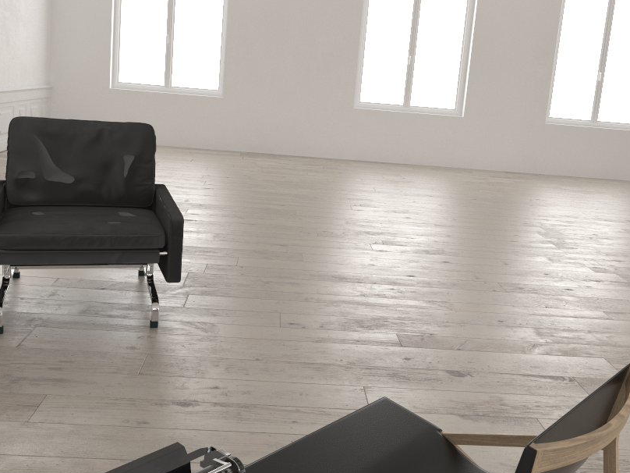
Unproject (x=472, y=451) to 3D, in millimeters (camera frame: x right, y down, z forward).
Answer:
(594, 805, 2647)

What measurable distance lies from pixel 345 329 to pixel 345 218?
290cm

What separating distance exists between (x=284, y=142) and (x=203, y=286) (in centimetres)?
686

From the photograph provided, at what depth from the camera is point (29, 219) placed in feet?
11.1

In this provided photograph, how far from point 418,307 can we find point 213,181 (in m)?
4.29

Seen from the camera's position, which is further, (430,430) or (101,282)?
(101,282)

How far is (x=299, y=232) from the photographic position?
229 inches

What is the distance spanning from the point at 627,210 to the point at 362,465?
760 centimetres

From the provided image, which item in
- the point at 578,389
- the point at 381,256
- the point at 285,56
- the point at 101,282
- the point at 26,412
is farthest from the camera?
the point at 285,56

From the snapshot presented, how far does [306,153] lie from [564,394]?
8.11m

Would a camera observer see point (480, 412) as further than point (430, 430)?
Yes

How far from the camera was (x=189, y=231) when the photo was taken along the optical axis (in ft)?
18.3

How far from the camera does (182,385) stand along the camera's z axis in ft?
9.75

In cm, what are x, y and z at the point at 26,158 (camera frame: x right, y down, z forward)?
(-161, -43, 384)

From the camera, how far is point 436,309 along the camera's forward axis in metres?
4.20

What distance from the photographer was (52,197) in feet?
12.7

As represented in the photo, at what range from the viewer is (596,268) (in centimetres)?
549

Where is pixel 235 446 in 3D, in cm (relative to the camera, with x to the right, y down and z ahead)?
(-29, 76, 255)

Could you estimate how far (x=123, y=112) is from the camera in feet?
34.9

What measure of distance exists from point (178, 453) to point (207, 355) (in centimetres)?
267

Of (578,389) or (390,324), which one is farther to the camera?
(390,324)

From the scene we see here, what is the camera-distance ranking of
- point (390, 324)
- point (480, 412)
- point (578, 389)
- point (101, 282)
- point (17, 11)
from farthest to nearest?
1. point (17, 11)
2. point (101, 282)
3. point (390, 324)
4. point (578, 389)
5. point (480, 412)

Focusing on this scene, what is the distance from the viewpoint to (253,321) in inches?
148
